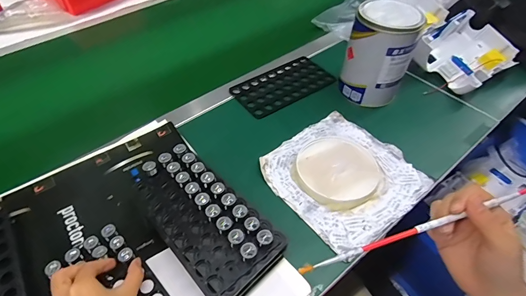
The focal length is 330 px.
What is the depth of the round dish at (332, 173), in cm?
49.2
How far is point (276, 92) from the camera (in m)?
0.642
